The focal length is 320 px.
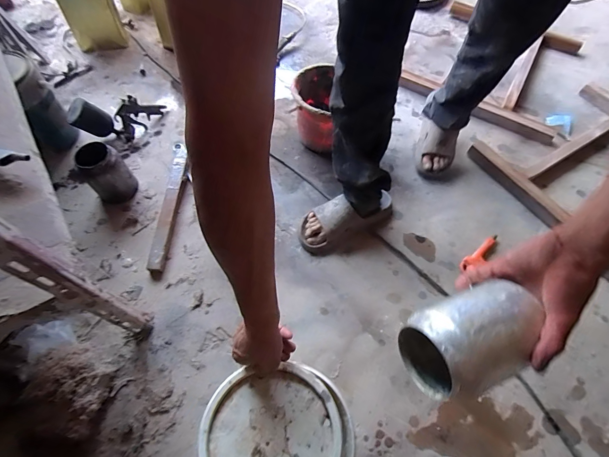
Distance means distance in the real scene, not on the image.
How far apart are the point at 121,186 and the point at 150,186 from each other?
0.071 metres

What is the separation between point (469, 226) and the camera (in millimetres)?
880

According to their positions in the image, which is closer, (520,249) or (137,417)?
(520,249)

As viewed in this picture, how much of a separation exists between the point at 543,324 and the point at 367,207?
1.612 ft

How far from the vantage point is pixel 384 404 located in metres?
0.656

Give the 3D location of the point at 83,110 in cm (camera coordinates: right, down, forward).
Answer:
(-59.5, -31.7, 85.1)

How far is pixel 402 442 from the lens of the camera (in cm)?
62.4

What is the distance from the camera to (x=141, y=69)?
3.737 ft

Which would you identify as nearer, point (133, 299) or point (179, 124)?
point (133, 299)

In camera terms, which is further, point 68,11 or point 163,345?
point 68,11

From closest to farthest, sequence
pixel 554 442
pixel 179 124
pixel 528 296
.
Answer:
pixel 528 296
pixel 554 442
pixel 179 124

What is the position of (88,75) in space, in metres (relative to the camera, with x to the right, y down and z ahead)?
(-0.758, -0.536, 1.107)

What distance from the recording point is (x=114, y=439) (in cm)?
60.7

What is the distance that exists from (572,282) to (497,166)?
0.753 meters

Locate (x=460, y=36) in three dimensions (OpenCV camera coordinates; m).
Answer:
(0.686, -0.843, 1.418)

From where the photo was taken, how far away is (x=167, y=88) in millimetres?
1093

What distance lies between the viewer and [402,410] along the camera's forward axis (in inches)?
25.65

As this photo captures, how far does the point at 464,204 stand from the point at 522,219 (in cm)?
16.0

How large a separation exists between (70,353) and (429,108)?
1.089 metres

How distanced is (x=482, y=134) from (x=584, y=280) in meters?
0.902

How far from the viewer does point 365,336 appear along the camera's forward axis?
0.720 m

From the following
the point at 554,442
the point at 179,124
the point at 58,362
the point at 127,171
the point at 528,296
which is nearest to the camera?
the point at 528,296

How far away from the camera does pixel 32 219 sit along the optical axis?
1.639 ft
